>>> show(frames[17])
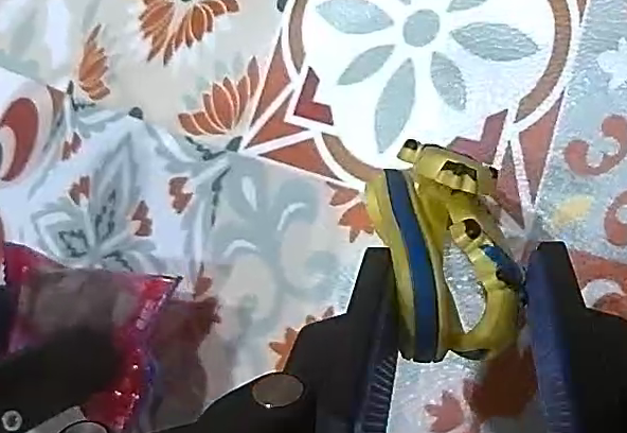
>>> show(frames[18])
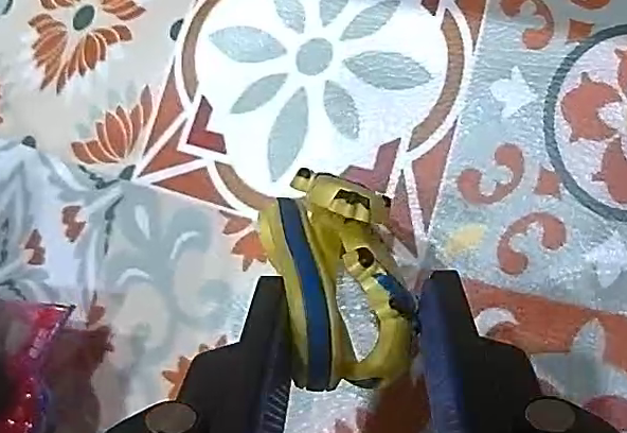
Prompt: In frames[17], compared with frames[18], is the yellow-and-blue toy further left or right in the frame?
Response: right

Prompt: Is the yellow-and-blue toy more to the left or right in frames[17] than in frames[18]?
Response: right

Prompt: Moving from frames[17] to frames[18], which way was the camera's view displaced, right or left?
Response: right

